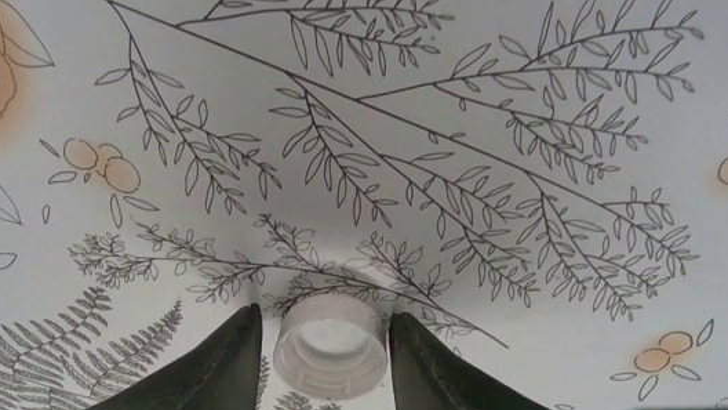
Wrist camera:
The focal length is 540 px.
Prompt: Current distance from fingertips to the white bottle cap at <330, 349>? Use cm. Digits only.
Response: 1.1

